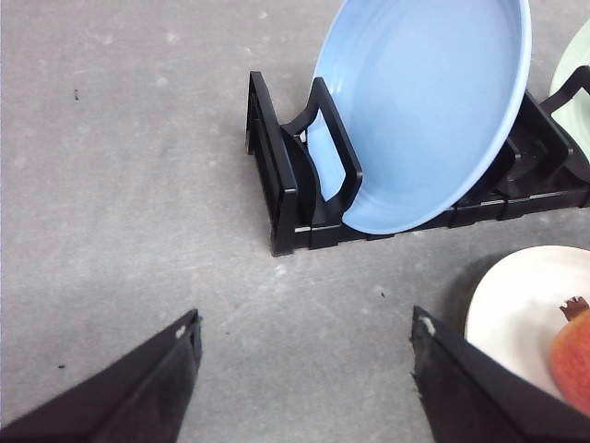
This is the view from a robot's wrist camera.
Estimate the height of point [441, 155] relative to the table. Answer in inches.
Approximately 3.8 inches.
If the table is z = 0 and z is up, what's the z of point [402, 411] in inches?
Approximately 0.0 inches.
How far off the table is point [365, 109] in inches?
Approximately 2.3 inches.
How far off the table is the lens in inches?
Approximately 11.2 inches.
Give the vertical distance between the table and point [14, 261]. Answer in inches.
Approximately 0.0 inches.
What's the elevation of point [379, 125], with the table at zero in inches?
Approximately 2.4 inches.
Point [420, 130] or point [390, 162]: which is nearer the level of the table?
Point [390, 162].
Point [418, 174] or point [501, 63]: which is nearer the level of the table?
Point [418, 174].
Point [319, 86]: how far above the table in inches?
Approximately 3.0 inches.
